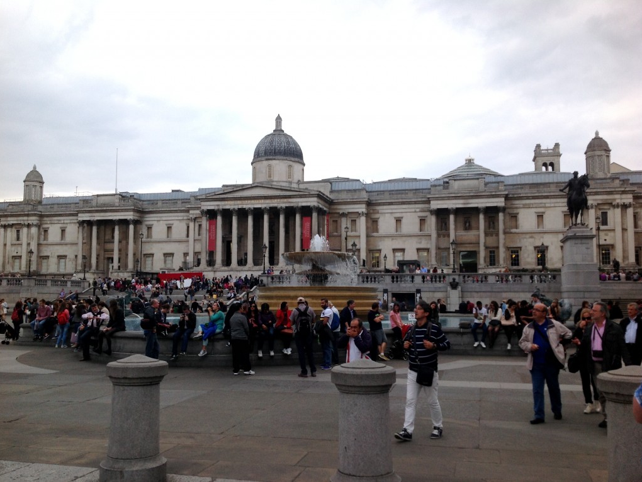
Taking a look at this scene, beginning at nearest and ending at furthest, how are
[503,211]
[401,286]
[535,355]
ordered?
1. [535,355]
2. [401,286]
3. [503,211]

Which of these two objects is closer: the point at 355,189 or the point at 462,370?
the point at 462,370

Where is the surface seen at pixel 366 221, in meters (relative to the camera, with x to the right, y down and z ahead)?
(5.93, -2.54, 76.75)

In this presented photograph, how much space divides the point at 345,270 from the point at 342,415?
2546 cm

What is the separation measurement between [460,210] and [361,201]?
1241 centimetres

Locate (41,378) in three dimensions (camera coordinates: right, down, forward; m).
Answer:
(-6.68, 3.30, 14.13)

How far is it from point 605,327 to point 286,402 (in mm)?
5695

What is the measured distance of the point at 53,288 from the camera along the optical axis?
54.9m

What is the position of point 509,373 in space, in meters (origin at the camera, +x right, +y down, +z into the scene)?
(4.62, 3.26, 14.49)

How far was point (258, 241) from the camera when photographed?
7756 centimetres

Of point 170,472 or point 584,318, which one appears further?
point 584,318

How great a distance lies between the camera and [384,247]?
76438 millimetres

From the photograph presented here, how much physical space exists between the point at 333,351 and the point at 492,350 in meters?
5.58

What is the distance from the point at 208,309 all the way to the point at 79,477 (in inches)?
596

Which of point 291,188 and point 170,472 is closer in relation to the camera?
point 170,472

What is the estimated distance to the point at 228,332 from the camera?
602 inches

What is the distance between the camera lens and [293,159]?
7850 centimetres

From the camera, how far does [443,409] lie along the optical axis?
10438mm

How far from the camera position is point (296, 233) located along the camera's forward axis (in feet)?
241

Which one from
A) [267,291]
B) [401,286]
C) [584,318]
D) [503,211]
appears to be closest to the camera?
[584,318]

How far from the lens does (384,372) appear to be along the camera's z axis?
6.04 meters

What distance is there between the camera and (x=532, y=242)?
71750 millimetres

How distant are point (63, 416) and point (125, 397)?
4240mm
